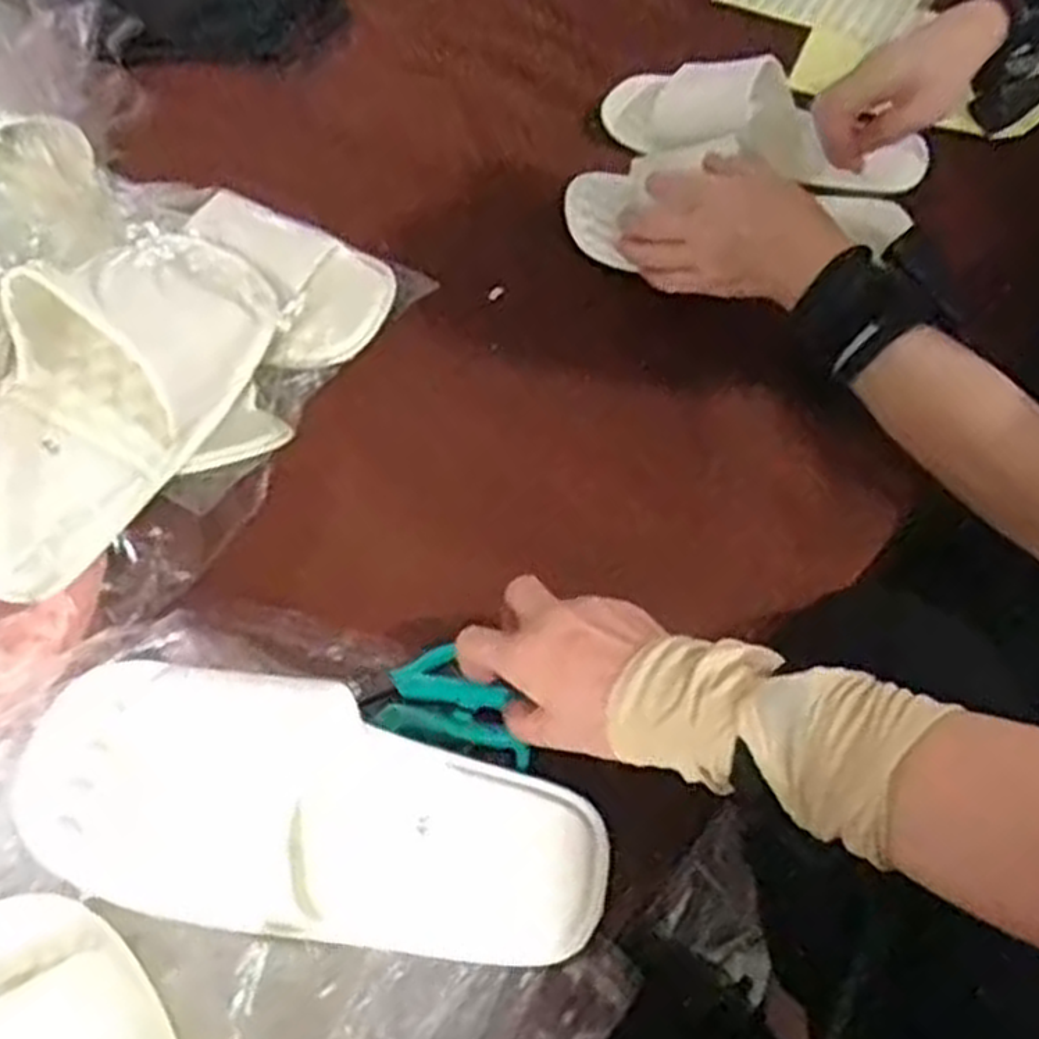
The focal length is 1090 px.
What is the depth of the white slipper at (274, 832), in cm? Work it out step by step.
Edges: (13, 775), (611, 854)
True size parallel to the image plane ≈ 28.2 cm
Size in pixels = √((611 − 13)² + (854 − 775)²) = 603 px
Distance from the camera = focal length × true size / size in pixels = 1090 × 28.2 / 603 = 51.0 cm
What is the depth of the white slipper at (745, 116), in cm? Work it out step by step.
Edges: (605, 97), (928, 154)
True size parallel to the image plane ≈ 24.8 cm
Size in pixels = √((928 − 605)² + (154 − 97)²) = 328 px
Distance from the camera = focal length × true size / size in pixels = 1090 × 24.8 / 328 = 82.4 cm
